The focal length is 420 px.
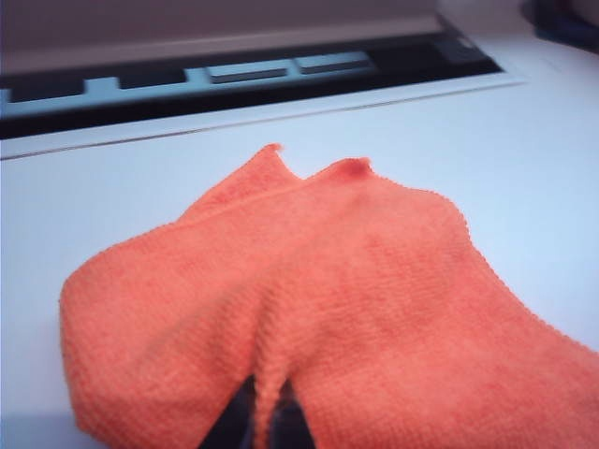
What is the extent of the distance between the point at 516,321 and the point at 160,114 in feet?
0.677

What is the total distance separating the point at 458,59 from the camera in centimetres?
30.5

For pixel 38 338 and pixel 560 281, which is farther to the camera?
pixel 560 281

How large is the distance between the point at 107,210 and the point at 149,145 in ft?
0.153

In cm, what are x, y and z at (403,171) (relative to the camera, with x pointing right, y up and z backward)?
(5.2, 2.9, -22.8)

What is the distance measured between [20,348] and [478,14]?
1.264 ft

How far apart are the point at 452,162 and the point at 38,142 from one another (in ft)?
0.717

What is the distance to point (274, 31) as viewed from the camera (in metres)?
0.308

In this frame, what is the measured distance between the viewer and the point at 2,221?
18.6 cm

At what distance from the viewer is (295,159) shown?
0.227m

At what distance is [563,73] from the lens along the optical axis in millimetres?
305

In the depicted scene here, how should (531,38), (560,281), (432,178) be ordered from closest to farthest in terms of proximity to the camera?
(560,281) < (432,178) < (531,38)

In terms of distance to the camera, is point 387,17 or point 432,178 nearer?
point 432,178

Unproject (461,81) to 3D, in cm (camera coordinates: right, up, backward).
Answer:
(10.4, 9.7, -28.8)

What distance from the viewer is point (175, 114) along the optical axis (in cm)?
24.3

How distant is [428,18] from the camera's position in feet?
1.114

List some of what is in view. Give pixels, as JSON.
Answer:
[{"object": "cloth", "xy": [318, 300]}]

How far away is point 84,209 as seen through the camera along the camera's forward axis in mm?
194
